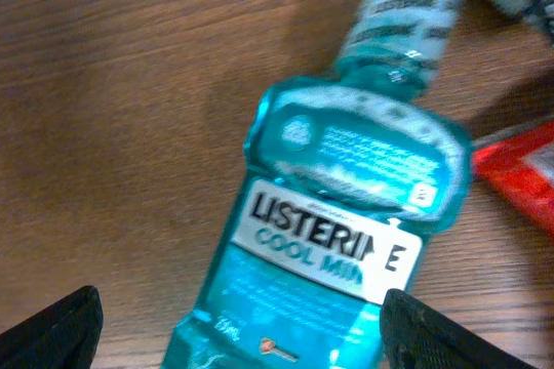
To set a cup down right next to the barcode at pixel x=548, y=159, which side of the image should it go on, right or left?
right
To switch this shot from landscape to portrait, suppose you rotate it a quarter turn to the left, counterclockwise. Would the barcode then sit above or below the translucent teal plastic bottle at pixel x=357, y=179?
above
